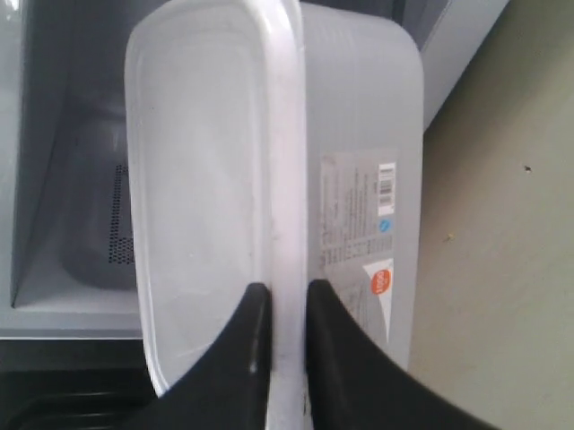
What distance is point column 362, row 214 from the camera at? 13.9 centimetres
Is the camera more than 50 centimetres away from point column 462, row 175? No
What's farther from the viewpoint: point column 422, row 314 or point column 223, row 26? Point column 422, row 314
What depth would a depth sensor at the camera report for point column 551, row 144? 21.7 centimetres
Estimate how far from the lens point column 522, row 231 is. 22.2 centimetres
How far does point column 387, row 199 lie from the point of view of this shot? 14.8 centimetres
